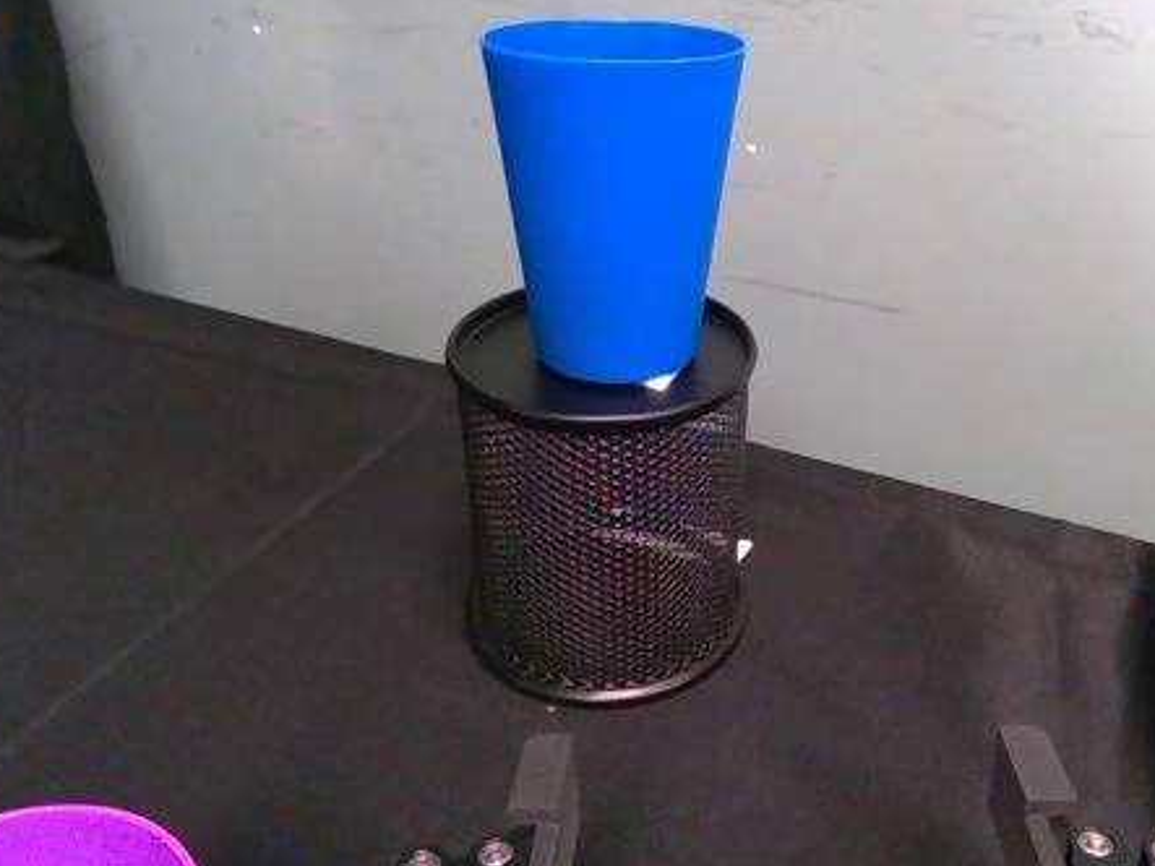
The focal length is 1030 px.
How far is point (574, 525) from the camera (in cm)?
26.4
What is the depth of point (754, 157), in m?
0.65
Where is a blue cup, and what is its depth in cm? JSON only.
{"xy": [611, 110], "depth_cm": 22.1}
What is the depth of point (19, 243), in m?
0.73
